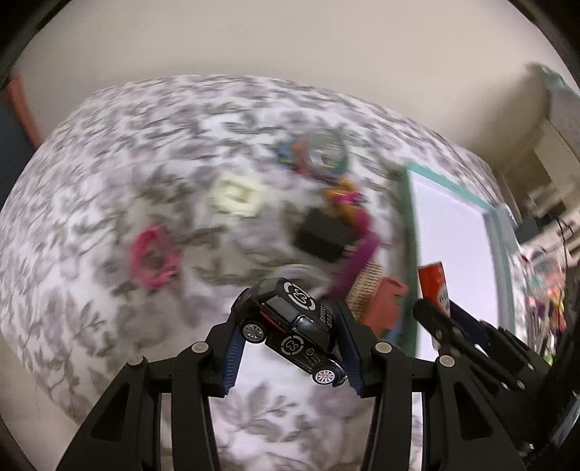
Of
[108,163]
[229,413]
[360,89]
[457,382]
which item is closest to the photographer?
[457,382]

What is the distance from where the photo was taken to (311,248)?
217mm

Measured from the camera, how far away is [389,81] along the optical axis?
35.1cm

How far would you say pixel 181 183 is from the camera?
24.5cm

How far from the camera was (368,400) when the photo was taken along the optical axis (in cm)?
17.2

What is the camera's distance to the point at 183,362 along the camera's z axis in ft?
0.221

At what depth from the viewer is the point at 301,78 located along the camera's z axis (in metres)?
0.389

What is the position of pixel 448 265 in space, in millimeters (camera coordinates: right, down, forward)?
(217, 22, 247)

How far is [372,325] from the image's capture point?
0.188 metres

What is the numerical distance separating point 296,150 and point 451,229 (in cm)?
25.7

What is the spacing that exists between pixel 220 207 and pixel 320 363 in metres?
0.174

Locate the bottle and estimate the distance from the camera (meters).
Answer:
[433, 286], 0.140 meters

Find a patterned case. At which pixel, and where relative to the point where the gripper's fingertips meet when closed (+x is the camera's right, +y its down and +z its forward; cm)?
(366, 286), offset (7.6, 0.2, 7.7)

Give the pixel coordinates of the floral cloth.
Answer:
(91,290)

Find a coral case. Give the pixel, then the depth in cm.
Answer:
[384, 308], 19.5 cm

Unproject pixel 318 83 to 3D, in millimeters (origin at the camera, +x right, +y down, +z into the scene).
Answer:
(66, -368, 392)

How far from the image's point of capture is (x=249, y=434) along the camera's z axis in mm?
147

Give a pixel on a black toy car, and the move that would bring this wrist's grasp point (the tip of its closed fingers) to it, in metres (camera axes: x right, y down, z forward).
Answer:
(290, 322), offset (0.001, -0.003, -0.037)

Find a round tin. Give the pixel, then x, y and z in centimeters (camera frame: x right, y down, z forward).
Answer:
(323, 151), at (3.9, -11.2, 23.9)

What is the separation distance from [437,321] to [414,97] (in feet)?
1.647

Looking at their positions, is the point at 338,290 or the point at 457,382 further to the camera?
the point at 338,290

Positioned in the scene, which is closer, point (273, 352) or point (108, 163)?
point (273, 352)

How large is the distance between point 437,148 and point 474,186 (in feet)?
0.388
